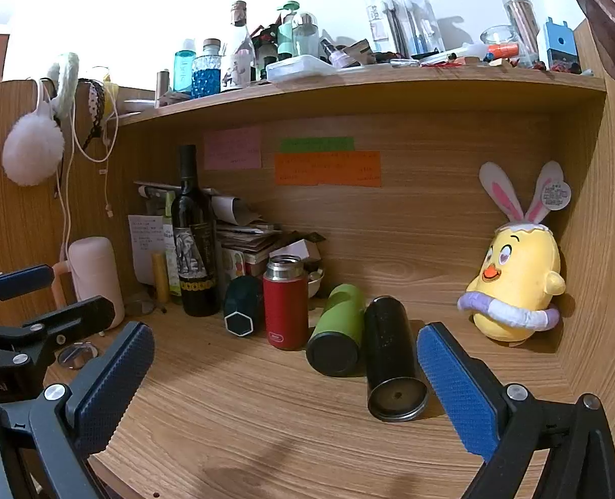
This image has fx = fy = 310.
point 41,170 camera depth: 332 mm
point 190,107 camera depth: 391 mm
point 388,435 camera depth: 266 mm
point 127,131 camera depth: 507 mm
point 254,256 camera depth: 544 mm
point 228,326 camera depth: 451 mm
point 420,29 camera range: 396 mm
